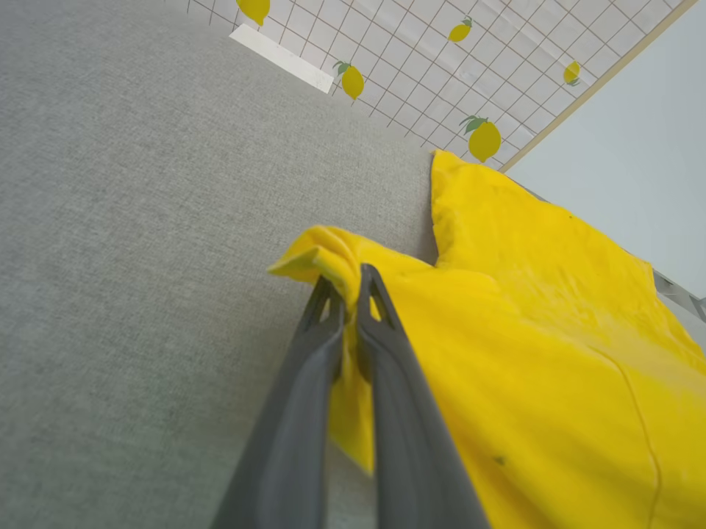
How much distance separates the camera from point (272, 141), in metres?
It's roughly 0.230 m from the lens.

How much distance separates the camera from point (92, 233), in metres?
It's roughly 0.147 m from the lens.

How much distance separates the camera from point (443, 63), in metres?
It's roughly 0.712 m from the lens.

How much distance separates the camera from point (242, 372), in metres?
It's roughly 0.149 m from the lens.

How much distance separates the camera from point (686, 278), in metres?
It's roughly 1.348 m from the lens.

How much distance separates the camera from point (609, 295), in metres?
It's roughly 0.308 m from the lens.

